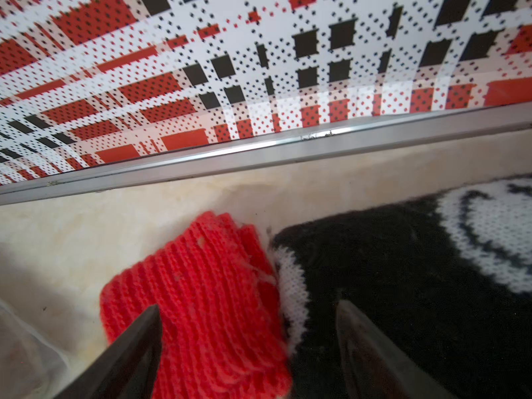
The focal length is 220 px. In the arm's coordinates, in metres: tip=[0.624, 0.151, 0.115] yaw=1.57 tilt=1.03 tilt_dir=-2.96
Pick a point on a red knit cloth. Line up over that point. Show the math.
Red knit cloth: pixel (209, 281)
Where the gripper would land: (265, 328)
Gap right in the image ~ -0.038 m
Gap up in the image ~ 0.026 m
Image right, in the arm's axes = (cos(yaw), sin(yaw)) = (cos(1.57), sin(1.57)) = (0.001, 1.000)
Image up, in the arm's axes = (-sin(yaw), cos(yaw)) = (-1.000, 0.001)
Move = gap right * image right + gap up * image up = -0.038 * (0.001, 1.000) + 0.026 * (-1.000, 0.001) = (-0.026, -0.038) m
New position = tip + move = (0.624, 0.151) + (-0.026, -0.038) = (0.598, 0.113) m
Distance to move = sqrt((-0.026)**2 + (-0.038)**2) = 0.046 m
Lined up before the move (within 0.02 m)? 0.046 >= 0.02, so no
